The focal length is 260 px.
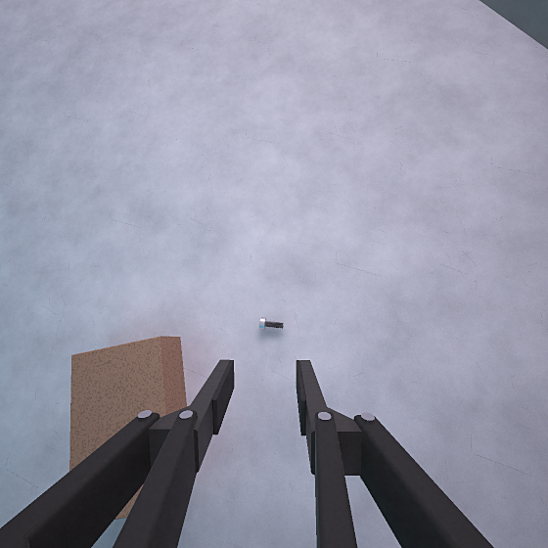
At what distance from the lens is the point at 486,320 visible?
0.231 meters

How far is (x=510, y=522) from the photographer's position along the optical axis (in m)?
0.195

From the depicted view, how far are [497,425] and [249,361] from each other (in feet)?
0.698

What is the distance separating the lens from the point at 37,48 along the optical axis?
405mm

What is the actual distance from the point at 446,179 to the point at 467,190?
0.073 feet

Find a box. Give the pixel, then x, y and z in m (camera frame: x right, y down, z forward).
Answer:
(122, 391), at (-0.127, 0.099, 0.217)

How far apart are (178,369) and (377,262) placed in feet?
0.712

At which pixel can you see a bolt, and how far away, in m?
(269, 324), 0.247 m

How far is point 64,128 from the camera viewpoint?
355mm

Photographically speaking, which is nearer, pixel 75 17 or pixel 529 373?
pixel 529 373

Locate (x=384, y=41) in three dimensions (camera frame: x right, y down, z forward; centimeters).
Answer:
(13.7, -29.0, 32.4)

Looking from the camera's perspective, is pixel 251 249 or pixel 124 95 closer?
pixel 251 249

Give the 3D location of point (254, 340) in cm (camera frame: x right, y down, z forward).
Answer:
(-1.9, 6.4, 25.2)

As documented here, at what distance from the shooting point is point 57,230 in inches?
12.36

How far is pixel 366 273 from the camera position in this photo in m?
0.255

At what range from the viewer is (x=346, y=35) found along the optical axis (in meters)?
0.333

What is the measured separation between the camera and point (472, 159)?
0.270 meters

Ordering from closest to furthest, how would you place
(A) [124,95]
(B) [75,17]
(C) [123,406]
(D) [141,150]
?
(C) [123,406], (D) [141,150], (A) [124,95], (B) [75,17]

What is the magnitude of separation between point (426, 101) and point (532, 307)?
242 millimetres
